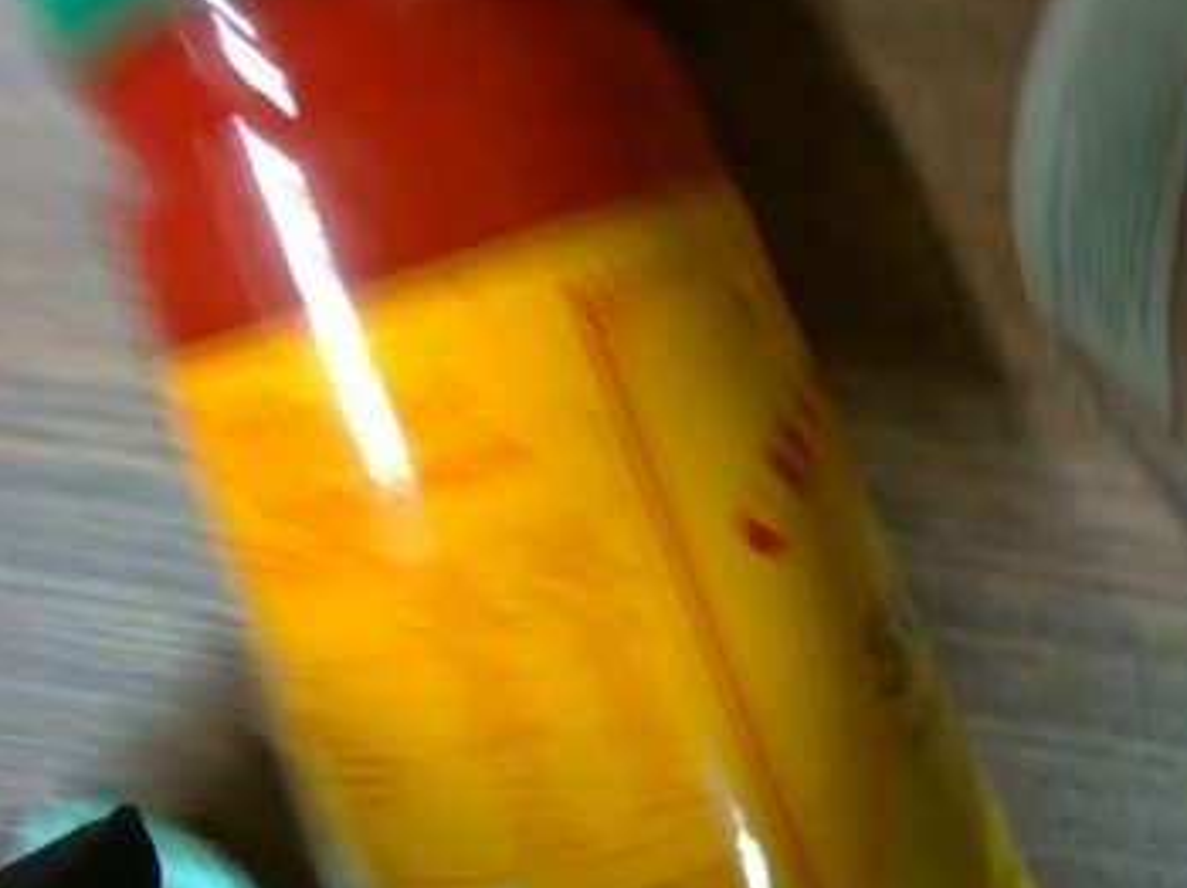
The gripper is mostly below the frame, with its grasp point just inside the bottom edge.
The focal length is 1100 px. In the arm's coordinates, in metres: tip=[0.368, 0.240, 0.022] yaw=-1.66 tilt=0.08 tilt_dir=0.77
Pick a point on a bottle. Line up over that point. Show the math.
Bottle: pixel (676, 869)
Going straight down, the gripper lands at: (703, 670)
Offset right in the picture ≈ 0.001 m
Offset up in the picture ≈ 0.018 m (as if seen from straight overhead; perspective puts the point's pixel below the landing spot)
Picture right, in the arm's axes = (cos(yaw), sin(yaw)) = (cos(-1.66), sin(-1.66)) = (-0.089, -0.996)
Picture up, in the arm's axes = (-sin(yaw), cos(yaw)) = (0.996, -0.089)
Move = offset right · picture right + offset up · picture up = 0.001 · (-0.089, -0.996) + 0.018 · (0.996, -0.089) = (0.018, -0.003) m
New position = tip + move = (0.368, 0.240) + (0.018, -0.003) = (0.386, 0.237) m
Distance to move = √(0.018² + (-0.003)²) = 0.018 m
Lined up before the move (within 0.02 m)? 0.018 < 0.02, so yes
